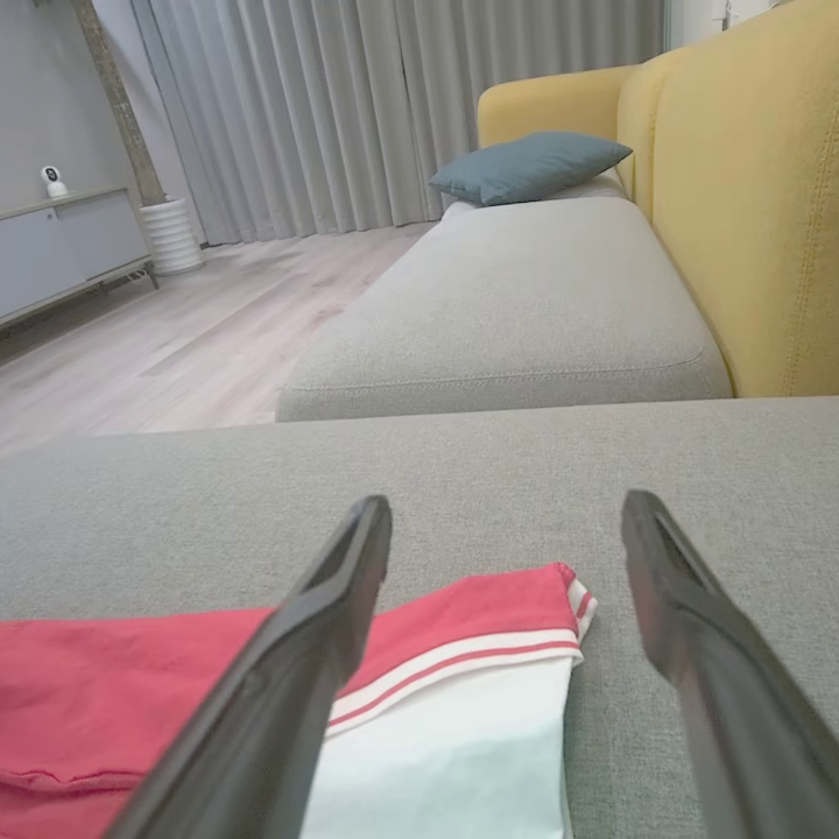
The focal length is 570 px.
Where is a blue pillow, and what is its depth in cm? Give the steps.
Pixel: (521, 170)
Edges: (449, 193), (613, 142)
Apparent span = √((613 − 449)² + (193 − 142)²) = 172 px
True span ≈ 49.6 cm
Depth = focal length × true span / apparent span = 570 × 49.6 / 172 = 164.4 cm
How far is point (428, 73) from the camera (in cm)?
323.0
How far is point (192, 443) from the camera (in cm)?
51.5
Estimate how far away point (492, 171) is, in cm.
160.7
